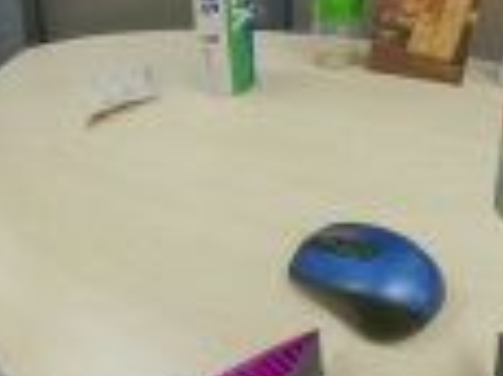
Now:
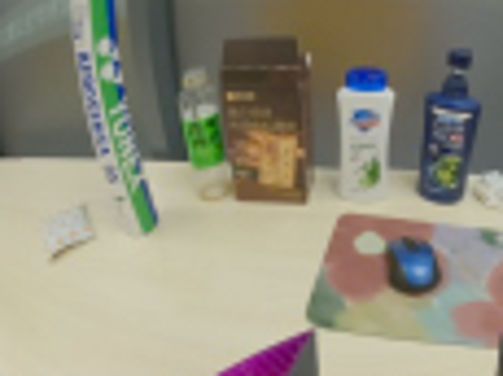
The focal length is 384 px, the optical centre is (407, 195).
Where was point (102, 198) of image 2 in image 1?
[176, 58]
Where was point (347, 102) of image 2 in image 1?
out of view
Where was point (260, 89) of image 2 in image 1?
out of view
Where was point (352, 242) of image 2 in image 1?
out of view
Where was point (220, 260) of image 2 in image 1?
[355, 128]
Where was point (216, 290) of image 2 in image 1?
[352, 163]
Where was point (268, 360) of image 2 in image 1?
on the gripper
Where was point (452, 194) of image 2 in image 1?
out of view
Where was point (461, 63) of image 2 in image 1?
out of view
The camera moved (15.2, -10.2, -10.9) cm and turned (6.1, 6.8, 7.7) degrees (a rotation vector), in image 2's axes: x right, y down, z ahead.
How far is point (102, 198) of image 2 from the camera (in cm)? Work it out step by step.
Same point in image 1: (176, 58)
Lens distortion: too large to triangulate
Depth ≈ 53.9 cm
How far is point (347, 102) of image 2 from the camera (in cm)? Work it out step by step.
Same point in image 1: out of view, so can't triangulate
Depth ≈ 50.5 cm
